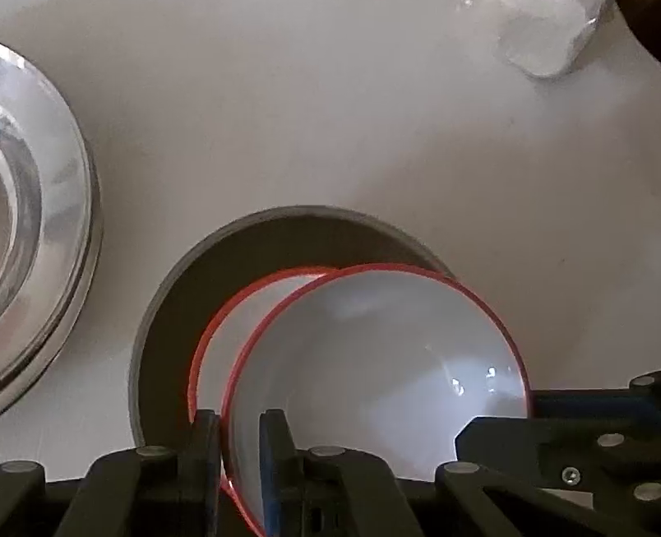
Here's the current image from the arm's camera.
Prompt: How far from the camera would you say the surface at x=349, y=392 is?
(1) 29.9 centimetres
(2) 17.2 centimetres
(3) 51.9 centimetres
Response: 2

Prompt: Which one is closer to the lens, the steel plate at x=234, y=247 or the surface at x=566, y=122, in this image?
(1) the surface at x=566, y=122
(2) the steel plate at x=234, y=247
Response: 2

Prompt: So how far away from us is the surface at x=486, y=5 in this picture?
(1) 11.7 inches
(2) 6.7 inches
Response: 1

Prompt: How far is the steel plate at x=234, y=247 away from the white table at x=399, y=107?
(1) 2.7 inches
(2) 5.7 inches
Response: 2

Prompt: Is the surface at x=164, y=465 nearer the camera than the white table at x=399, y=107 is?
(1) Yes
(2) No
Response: 1

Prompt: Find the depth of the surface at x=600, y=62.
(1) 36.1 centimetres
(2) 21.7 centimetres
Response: 1

